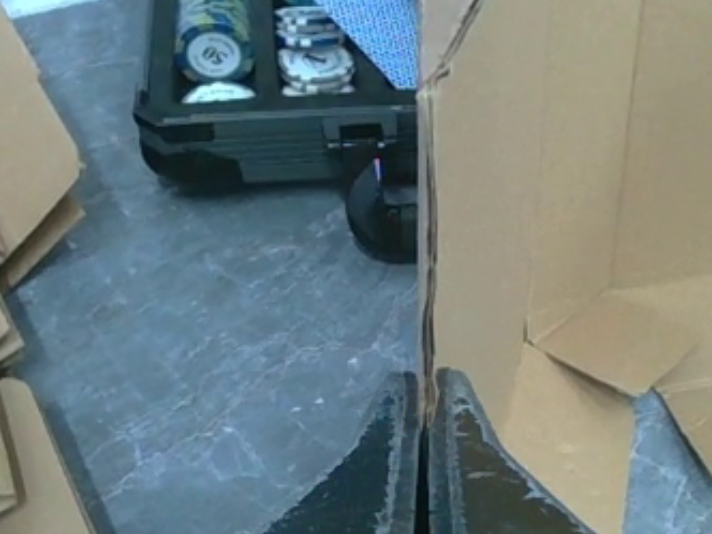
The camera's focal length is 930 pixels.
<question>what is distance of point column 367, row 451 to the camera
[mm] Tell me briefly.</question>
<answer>Looks like 107 millimetres.</answer>
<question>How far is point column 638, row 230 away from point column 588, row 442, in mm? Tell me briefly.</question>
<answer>Straight line: 108 millimetres.</answer>
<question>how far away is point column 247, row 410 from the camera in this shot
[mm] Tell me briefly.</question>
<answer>Around 408 millimetres.</answer>
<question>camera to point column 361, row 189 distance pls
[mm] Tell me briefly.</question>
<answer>About 451 millimetres.</answer>
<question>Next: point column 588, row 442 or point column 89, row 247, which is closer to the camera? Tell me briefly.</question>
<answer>Looks like point column 588, row 442.</answer>
